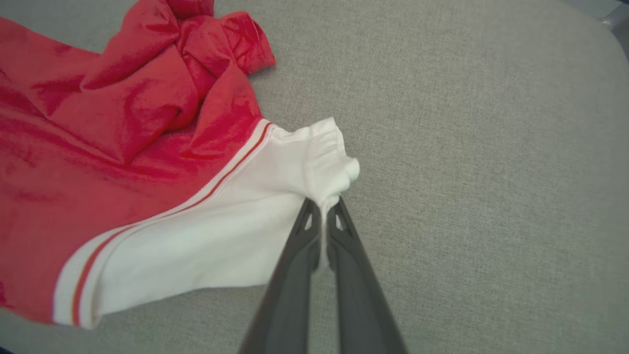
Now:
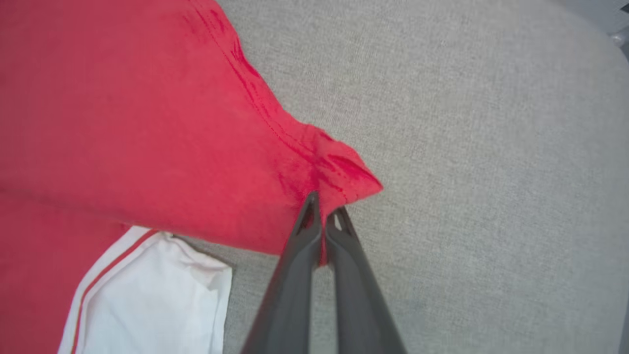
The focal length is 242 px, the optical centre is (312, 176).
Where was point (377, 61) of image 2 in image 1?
[381, 49]
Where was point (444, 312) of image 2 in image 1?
[466, 259]
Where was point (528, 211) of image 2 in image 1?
[534, 164]
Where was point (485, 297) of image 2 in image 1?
[504, 244]
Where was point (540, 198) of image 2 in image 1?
[544, 153]
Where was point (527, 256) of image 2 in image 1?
[539, 205]
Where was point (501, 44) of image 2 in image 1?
[489, 28]
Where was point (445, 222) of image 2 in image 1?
[457, 178]
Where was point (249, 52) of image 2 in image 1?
[273, 51]
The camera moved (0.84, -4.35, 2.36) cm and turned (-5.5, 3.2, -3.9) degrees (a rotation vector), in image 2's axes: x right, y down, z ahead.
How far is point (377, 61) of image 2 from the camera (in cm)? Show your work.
Same point in image 1: (381, 49)
Lens distortion: small
With the camera's turn undone = (381, 49) rotated by (5.5, -3.2, 3.9) degrees = (380, 25)
Shift in y = 25 - 61 = -36 px
Pixels from centre = 25 - 176 = -151 px
Depth = (focal length * move down - pixels from centre * move ahead) / shift = (242 * (-4.35) - (-151) * 2.36) / (-36) = (-1052.7 - (-356.36)) / (-36) = -696.34 / (-36) = 19.3 cm
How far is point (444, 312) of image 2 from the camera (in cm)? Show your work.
Same point in image 1: (466, 259)
Lens distortion: small
With the camera's turn undone = (466, 259) rotated by (5.5, -3.2, 3.9) degrees = (439, 241)
Shift in y = 241 - 312 = -71 px
Pixels from centre = 241 - 176 = 65 px
Depth = (focal length * move down - pixels from centre * move ahead) / shift = (242 * (-4.35) - 65 * 2.36) / (-71) = (-1052.7 - 153.4) / (-71) = -1206.1 / (-71) = 17.0 cm
